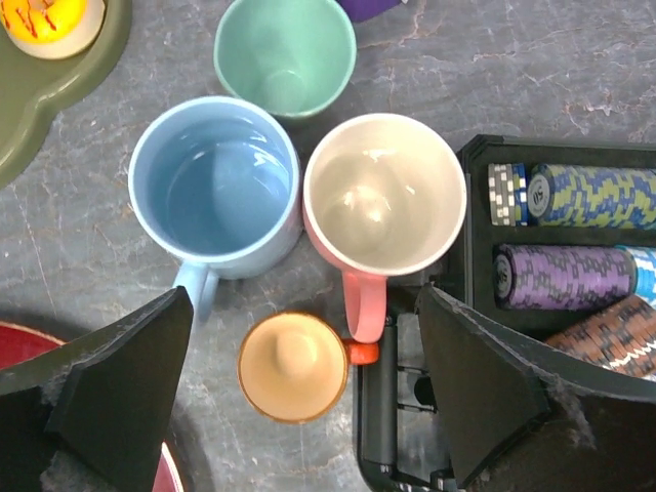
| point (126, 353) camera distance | 92 mm |
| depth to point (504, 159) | 285 mm |
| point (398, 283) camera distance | 312 mm |
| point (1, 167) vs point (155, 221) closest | Point (155, 221) |
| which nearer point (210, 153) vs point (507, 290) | Point (507, 290) |
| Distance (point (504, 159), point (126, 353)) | 260 mm |
